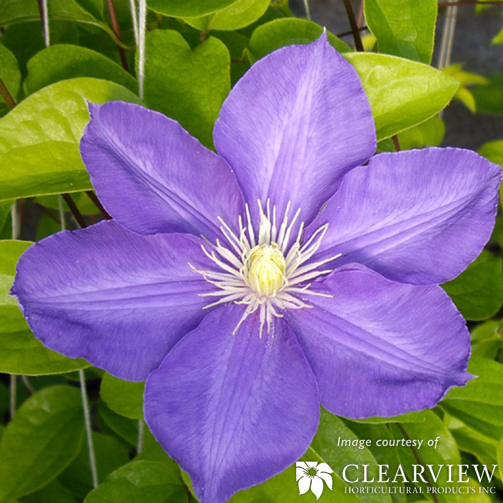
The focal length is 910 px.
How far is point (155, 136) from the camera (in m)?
0.28
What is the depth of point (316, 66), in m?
0.28
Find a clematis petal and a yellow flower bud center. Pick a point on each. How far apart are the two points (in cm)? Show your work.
Clematis petal: pixel (112, 295), depth ≈ 28.7 cm
Yellow flower bud center: pixel (265, 269), depth ≈ 28.9 cm
Difference in the image plane ≈ 4.9 cm
Depth difference = 28.9 − 28.7 = 0.2 cm
Distance = √(difference in the image plane² + depth difference²) = √(4.9² + 0.2²) = 4.9 cm
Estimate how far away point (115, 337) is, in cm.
28.5
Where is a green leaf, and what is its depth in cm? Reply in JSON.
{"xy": [187, 81], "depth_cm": 31.2}
